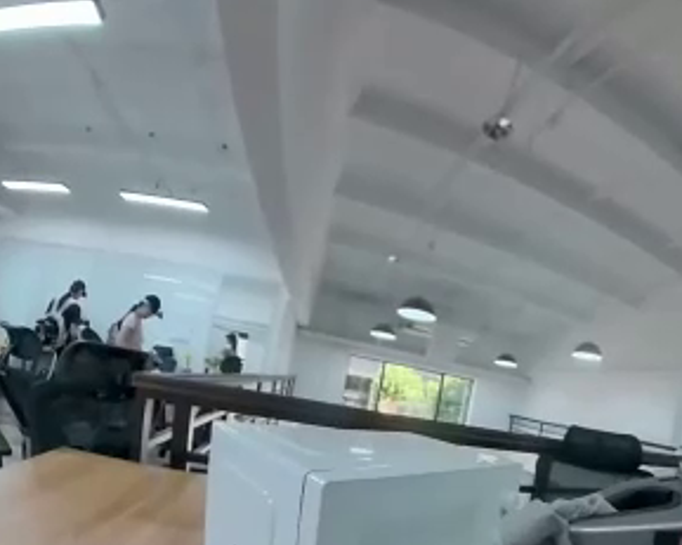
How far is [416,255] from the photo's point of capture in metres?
5.328

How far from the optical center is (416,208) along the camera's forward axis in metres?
4.446

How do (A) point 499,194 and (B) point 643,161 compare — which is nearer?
(B) point 643,161

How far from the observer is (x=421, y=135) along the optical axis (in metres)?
3.386

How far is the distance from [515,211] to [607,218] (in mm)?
1048

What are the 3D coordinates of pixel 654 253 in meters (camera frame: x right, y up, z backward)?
(3.615, 0.523, -3.313)

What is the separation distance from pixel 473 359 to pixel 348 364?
6.414ft

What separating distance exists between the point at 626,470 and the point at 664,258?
149.38 inches

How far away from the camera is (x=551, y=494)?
108.4cm

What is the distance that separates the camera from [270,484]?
1.196ft

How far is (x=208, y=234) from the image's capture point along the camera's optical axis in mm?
5875

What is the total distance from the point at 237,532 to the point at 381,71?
3.371 m

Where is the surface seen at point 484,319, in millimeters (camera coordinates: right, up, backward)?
(2208, -666, -5314)

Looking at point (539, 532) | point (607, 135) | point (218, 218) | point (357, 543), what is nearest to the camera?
point (539, 532)

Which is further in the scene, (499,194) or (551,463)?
(499,194)

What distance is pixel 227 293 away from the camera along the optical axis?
5717 millimetres

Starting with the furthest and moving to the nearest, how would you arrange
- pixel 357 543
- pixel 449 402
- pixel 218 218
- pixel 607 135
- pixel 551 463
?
pixel 218 218 → pixel 449 402 → pixel 607 135 → pixel 551 463 → pixel 357 543

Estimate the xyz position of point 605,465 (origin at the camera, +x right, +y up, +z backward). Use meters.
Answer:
(1.022, -0.732, -0.996)

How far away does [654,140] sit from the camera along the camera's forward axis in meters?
2.346

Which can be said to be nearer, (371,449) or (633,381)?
(371,449)

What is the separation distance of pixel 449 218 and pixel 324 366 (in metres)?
2.947

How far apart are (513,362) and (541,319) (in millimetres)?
961

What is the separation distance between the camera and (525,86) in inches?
102.86
